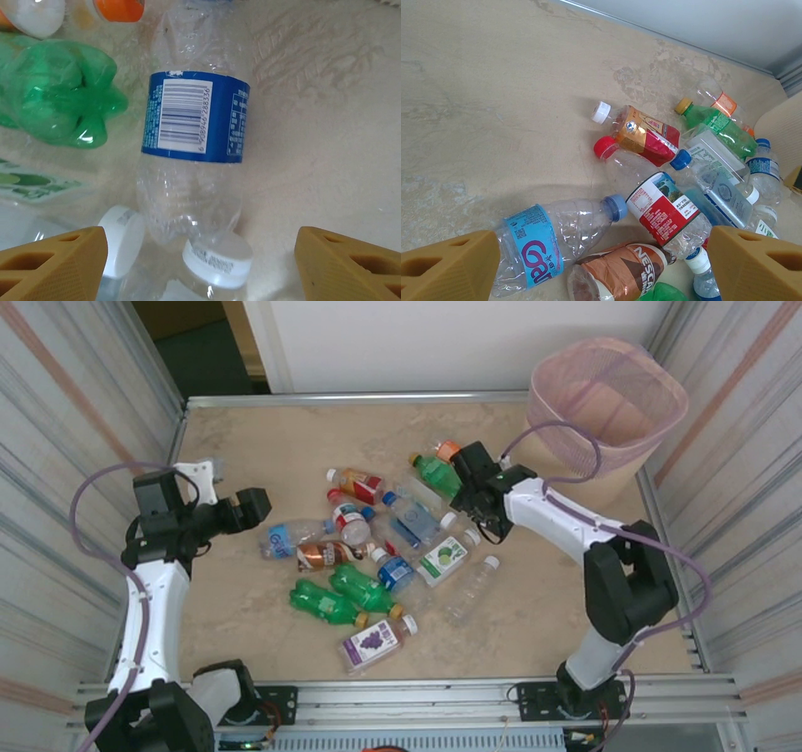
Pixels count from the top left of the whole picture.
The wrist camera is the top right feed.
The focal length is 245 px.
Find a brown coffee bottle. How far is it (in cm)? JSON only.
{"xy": [620, 270], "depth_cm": 24.0}
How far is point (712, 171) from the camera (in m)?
0.38
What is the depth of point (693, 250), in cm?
25.6
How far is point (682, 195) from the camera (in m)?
0.28
